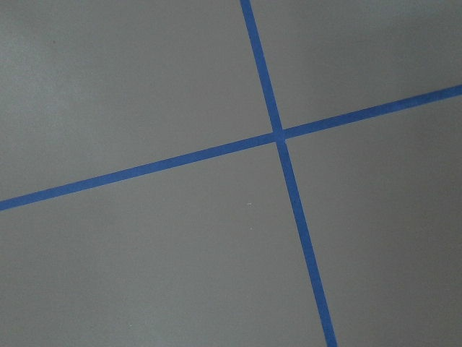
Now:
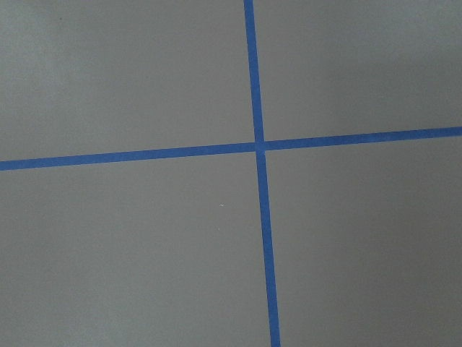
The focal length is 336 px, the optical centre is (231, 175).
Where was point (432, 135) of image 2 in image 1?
out of view
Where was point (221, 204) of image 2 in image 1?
[249, 203]
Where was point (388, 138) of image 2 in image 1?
[415, 103]
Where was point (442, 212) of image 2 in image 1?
out of view
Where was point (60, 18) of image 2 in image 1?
[54, 41]
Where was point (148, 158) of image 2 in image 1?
[166, 168]
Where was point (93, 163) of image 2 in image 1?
[111, 182]
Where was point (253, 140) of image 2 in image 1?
[270, 130]
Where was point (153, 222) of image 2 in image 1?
[182, 232]
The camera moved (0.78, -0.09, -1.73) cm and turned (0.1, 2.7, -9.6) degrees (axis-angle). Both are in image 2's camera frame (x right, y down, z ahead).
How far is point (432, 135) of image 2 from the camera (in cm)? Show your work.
Match in image 1: out of view, so can't triangulate
Depth by eye: about 35.5 cm
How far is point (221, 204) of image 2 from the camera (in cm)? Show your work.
Match in image 1: (249, 203)
Lens distortion: small
Without the rotation = (249, 203) rotated by (-0.1, -2.7, 9.6) degrees = (228, 205)
Parallax in x = 228 - 221 = 7 px, too small to triangulate
Depth by eye: about 35.6 cm
